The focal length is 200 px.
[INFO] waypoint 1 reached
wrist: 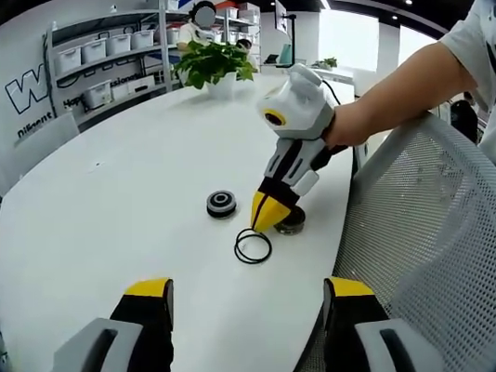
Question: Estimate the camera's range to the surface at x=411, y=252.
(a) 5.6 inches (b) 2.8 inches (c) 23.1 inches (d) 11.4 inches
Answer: a

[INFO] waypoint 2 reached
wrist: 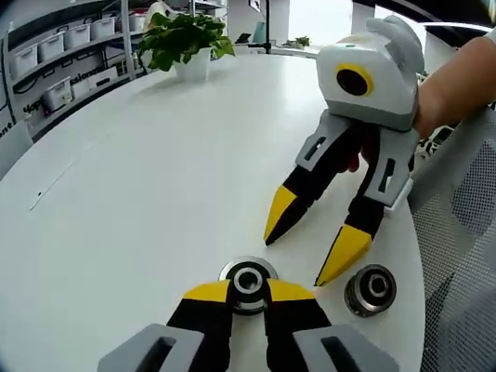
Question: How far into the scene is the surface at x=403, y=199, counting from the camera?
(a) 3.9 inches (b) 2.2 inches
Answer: a

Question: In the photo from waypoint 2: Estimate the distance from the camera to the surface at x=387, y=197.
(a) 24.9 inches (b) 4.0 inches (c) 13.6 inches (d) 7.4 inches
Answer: b

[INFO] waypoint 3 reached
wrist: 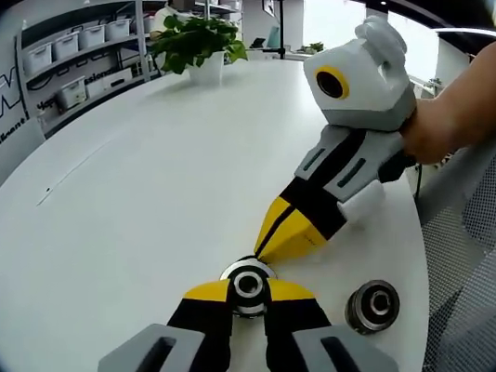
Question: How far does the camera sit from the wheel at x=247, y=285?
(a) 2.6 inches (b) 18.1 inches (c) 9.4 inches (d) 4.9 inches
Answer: d

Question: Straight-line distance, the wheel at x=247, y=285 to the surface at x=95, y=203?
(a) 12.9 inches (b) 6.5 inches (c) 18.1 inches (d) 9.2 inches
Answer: d

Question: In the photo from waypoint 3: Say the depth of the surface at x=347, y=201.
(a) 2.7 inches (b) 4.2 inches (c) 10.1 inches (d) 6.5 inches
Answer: b

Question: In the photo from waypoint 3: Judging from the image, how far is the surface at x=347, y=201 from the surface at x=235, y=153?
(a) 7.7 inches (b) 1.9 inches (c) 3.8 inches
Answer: a

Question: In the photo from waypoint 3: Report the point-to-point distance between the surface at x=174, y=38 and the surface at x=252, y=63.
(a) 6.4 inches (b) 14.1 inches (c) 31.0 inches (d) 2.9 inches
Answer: c

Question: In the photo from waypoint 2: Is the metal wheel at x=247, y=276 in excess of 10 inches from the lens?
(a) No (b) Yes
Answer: a

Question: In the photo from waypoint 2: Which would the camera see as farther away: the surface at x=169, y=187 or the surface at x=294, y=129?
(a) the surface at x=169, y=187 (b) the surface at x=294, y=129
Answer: b

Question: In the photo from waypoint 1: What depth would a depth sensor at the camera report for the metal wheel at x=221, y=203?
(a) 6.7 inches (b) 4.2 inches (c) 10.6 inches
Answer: c

